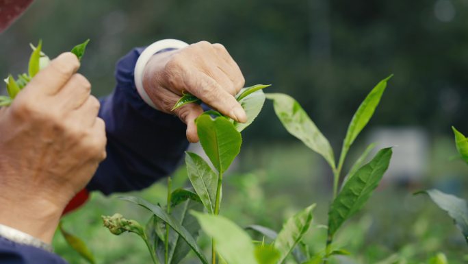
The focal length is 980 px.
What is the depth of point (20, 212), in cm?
92.5
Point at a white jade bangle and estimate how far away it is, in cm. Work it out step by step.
Location: (145, 60)
Edges: (137, 91), (165, 39)
Size in the image = √((165 - 137)² + (91 - 39)²) = 59 px
Physical size ≈ 7.0 cm
Distance = focal length · physical size / size in the image = 980 · 7.0 / 59 = 116.3 cm
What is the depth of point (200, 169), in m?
0.969
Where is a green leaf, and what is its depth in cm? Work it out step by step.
Location: (358, 190)
Edges: (328, 233), (391, 148)
Size in the image = √((391 - 328)² + (233 - 148)²) = 106 px
Physical size ≈ 10.8 cm
Distance = focal length · physical size / size in the image = 980 · 10.8 / 106 = 99.8 cm
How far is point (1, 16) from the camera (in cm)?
117.4
